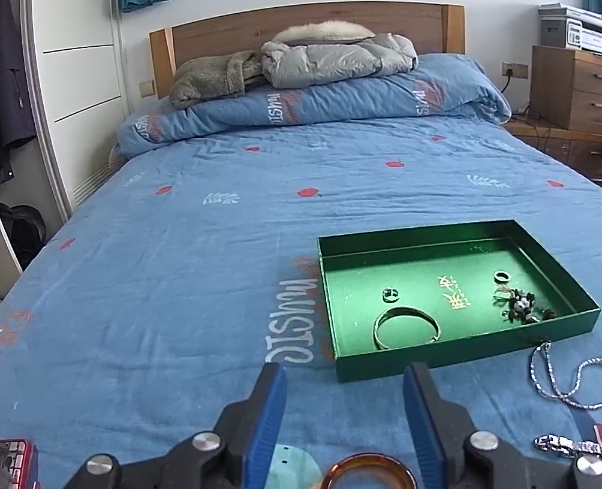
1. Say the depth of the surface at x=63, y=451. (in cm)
Roughly 28.0 cm
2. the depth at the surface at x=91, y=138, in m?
Roughly 1.457 m
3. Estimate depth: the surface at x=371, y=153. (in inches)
Roughly 36.7 in
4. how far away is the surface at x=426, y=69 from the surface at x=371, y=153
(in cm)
Roughly 70.4 cm
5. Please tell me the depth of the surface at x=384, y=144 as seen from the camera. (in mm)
Roughly 999 mm
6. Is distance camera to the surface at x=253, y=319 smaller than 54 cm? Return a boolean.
True
